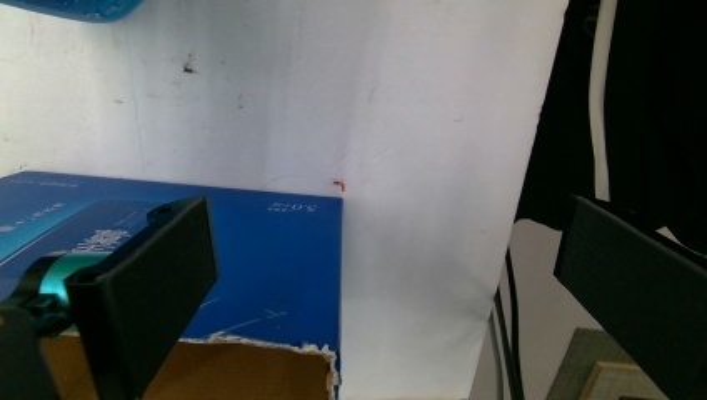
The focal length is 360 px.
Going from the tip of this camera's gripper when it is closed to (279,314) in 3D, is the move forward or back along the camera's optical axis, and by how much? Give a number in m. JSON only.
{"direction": "forward", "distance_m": 0.034}

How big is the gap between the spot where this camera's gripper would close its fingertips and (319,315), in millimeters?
59

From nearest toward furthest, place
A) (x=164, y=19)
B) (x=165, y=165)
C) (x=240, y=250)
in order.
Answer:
1. (x=240, y=250)
2. (x=164, y=19)
3. (x=165, y=165)

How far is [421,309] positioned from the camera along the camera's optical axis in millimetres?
325

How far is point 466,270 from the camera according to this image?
312 millimetres

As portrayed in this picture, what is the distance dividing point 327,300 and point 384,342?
0.661 ft

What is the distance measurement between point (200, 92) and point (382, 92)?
0.130 meters

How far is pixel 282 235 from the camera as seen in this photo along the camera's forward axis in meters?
0.212

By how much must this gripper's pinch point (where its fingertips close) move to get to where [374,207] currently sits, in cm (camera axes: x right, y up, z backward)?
(0.7, 0.2, -17.7)

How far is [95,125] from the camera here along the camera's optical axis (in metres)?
0.264

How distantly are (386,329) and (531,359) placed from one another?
1.072 m

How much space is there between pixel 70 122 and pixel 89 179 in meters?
0.043

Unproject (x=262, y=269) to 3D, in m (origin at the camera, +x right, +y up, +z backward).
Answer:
(-0.045, -0.034, -0.177)

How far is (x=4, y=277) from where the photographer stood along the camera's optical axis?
0.148 metres

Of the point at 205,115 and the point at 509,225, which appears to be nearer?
the point at 205,115

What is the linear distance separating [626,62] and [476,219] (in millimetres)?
203

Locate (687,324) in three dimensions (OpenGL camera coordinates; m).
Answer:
(0.059, -0.022, -0.063)

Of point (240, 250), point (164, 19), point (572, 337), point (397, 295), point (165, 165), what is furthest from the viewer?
point (572, 337)

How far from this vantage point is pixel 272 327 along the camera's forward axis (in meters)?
0.140

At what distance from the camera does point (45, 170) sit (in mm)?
275

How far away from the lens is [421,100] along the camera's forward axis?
0.263 metres

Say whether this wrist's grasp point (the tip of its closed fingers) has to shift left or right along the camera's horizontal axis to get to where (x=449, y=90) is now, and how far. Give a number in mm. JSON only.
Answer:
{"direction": "right", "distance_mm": 59}

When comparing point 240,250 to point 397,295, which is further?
point 397,295

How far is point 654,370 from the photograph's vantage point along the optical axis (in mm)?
69

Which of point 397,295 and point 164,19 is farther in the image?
point 397,295

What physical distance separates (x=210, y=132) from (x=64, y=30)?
11.3 cm

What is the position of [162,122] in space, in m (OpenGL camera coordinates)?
(-0.140, 0.057, -0.265)
